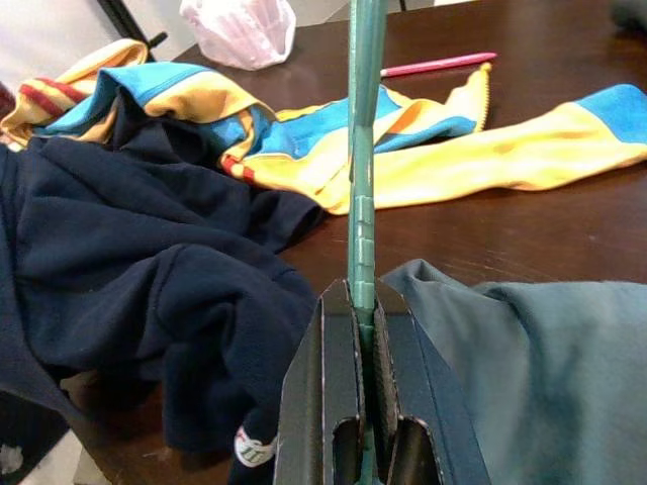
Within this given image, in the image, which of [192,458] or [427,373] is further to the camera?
[192,458]

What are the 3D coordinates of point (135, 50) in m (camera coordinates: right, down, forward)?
(-0.199, -0.200, 0.436)

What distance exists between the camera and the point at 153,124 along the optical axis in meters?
0.339

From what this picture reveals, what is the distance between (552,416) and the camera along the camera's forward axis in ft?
0.508

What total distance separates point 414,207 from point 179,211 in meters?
0.169

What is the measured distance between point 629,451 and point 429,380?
0.401 ft

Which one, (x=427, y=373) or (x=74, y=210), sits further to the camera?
(x=74, y=210)

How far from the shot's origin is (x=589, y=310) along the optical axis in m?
0.160

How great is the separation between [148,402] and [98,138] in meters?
0.239

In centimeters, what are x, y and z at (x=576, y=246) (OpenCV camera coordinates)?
(14.0, 0.5, 22.3)

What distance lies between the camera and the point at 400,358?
7.3 cm

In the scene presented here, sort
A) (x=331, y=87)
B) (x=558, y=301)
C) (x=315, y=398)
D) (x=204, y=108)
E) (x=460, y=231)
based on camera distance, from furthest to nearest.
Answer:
(x=331, y=87) > (x=204, y=108) > (x=460, y=231) > (x=558, y=301) > (x=315, y=398)

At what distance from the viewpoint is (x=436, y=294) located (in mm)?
186

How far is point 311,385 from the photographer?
0.231 ft

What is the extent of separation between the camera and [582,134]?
0.893 ft

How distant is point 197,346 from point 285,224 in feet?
0.424

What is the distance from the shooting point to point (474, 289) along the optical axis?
0.645ft

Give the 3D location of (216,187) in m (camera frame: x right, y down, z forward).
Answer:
(-0.084, -0.040, 0.328)

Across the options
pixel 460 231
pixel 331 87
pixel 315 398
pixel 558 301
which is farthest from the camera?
pixel 331 87

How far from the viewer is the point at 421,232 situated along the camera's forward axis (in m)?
0.273

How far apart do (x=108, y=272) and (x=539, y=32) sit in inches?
17.98

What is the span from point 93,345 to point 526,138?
311 millimetres

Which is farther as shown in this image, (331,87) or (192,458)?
(331,87)
